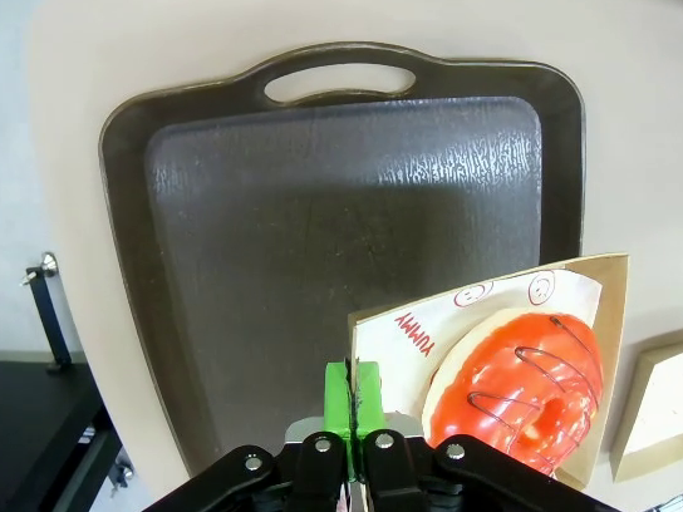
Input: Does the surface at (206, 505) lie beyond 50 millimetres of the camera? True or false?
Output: True.
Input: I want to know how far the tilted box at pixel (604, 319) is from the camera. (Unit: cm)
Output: About 18.7 centimetres.
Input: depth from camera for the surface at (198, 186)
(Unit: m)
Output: About 0.268 metres.
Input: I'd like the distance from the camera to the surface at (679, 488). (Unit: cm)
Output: About 40.1 centimetres.
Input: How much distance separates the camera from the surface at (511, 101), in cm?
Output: About 25.6 centimetres.
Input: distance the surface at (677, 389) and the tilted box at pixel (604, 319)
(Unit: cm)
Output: About 27.5 centimetres.
